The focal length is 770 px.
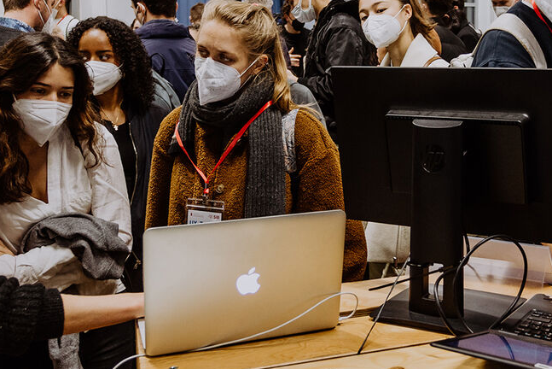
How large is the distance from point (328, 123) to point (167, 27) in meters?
0.83

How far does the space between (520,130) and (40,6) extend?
2752 mm

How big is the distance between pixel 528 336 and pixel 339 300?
44 cm

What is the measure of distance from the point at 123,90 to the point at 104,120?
35cm

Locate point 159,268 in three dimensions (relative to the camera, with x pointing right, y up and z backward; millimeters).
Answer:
(-198, -145, -1411)

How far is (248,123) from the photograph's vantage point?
204 centimetres

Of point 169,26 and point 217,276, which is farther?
point 169,26

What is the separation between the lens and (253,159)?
1.99m

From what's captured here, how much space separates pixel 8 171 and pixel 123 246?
0.33 metres

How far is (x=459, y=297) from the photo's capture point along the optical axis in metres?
1.51

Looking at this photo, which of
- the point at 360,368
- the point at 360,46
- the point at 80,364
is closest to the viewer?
the point at 360,368

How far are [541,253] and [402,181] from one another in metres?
0.49

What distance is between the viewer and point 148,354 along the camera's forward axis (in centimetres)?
149

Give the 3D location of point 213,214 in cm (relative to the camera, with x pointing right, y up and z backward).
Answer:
(-15, -7, -198)

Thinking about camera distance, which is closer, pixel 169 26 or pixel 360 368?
pixel 360 368

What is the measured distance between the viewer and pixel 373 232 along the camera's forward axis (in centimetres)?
229

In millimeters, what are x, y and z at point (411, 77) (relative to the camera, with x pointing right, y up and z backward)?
(253, 200, -1419)

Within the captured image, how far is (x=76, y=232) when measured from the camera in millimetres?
1918

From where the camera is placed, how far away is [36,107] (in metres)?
2.04

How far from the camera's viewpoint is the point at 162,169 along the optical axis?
212 centimetres

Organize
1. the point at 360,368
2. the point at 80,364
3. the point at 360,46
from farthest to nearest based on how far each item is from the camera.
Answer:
the point at 360,46, the point at 80,364, the point at 360,368

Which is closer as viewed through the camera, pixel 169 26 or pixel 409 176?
pixel 409 176

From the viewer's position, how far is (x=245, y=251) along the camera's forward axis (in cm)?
144
